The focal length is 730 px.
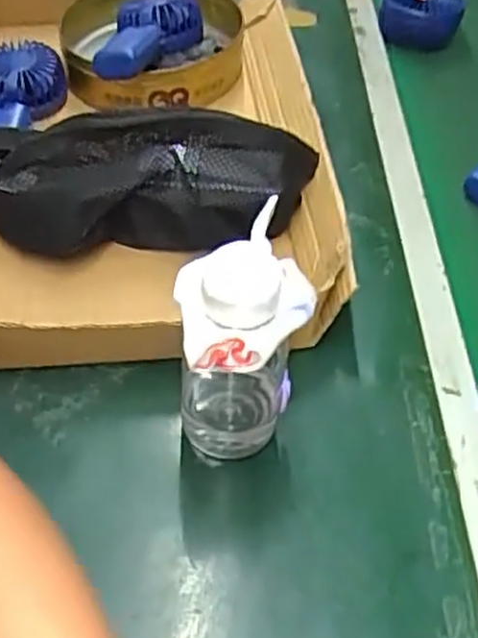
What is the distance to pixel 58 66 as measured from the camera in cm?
70.7

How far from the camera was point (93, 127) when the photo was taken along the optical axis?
0.56 m

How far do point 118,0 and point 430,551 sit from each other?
25.07 inches

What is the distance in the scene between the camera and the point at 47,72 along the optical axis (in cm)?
69.5

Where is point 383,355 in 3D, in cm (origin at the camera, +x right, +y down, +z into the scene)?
(10.4, 2.8, 55.8)

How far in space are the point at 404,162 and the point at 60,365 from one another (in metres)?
0.37

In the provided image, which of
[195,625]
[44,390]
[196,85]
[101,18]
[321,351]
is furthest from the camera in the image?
[101,18]

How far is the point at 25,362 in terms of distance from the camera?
50.8cm

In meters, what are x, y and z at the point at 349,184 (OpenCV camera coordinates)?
(0.100, -0.124, 0.704)

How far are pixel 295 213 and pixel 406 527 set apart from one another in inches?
11.05

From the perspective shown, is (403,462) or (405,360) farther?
(405,360)

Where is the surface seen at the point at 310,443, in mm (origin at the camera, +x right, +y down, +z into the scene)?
(48, 87, 515)

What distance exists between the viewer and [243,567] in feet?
1.44

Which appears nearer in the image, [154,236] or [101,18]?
[154,236]

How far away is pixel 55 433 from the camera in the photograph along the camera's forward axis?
484 millimetres

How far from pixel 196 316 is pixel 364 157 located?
14.54 inches

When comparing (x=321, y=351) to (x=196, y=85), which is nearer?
(x=321, y=351)

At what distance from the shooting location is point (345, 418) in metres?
0.53

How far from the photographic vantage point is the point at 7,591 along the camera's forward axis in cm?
31.7

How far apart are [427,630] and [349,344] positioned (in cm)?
22.0

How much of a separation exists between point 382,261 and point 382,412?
0.476ft

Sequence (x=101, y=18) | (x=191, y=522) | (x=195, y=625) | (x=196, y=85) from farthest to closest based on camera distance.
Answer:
(x=101, y=18) > (x=196, y=85) > (x=191, y=522) > (x=195, y=625)

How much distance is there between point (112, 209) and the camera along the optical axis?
563mm
